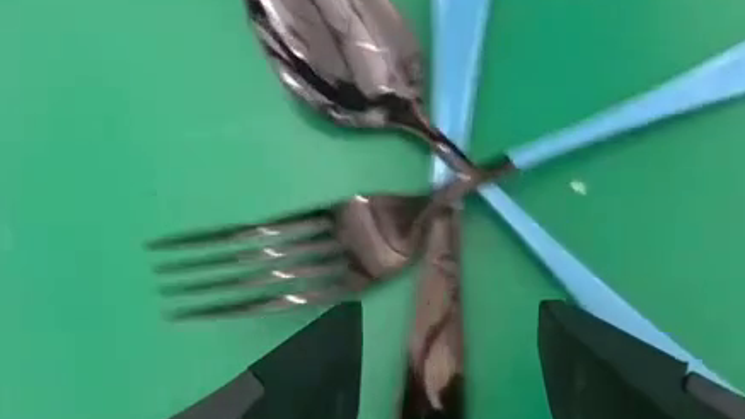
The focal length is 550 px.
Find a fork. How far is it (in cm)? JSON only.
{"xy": [306, 258], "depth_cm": 15.0}
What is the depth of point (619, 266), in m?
0.14
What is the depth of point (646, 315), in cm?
13.6
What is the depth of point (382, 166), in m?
0.16
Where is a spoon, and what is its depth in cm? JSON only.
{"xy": [331, 28], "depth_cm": 16.0}
